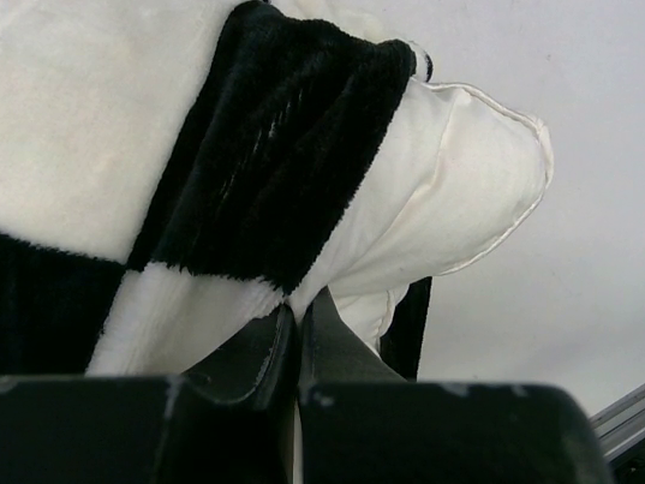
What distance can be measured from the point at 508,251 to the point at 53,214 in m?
0.387

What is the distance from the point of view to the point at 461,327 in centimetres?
41.3

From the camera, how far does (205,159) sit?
0.419ft

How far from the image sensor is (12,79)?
12.7cm

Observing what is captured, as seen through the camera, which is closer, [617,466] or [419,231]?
[419,231]

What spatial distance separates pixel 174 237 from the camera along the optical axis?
127 mm

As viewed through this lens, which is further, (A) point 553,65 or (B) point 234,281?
(A) point 553,65

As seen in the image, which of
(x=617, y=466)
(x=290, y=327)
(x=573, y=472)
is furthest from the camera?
(x=617, y=466)

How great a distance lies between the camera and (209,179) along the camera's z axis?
5.00 inches

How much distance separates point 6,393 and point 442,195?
0.139 metres

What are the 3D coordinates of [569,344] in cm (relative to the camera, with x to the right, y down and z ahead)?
(23.7, 9.7, 45.1)

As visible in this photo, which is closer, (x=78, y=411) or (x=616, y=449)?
(x=78, y=411)

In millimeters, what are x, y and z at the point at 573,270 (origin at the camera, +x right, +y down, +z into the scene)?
(244, 27, 455)

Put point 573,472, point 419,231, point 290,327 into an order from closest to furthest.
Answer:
point 573,472, point 290,327, point 419,231

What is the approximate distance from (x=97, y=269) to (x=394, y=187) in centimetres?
8.9

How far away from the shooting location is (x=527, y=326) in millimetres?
435

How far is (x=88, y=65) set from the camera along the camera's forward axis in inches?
5.23

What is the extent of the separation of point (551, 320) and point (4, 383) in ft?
1.573

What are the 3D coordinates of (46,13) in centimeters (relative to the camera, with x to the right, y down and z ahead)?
(-7.9, -6.5, 13.2)

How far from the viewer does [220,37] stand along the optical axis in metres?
0.141

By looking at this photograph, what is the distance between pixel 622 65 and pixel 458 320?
13.23 inches

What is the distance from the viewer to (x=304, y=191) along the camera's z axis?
130 millimetres

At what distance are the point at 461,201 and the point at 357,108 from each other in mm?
50
